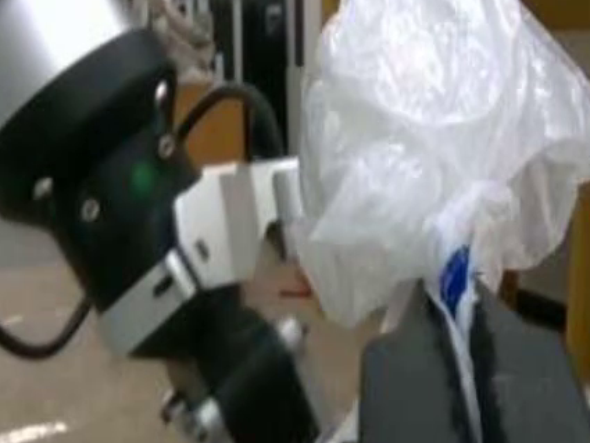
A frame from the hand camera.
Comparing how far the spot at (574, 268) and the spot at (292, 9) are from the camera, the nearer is the spot at (574, 268).
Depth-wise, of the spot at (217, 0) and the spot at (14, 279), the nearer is the spot at (14, 279).
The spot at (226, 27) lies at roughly 10.5 ft from the camera.
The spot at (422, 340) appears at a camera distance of 0.4 ft.
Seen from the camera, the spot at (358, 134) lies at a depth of 0.5 ft.
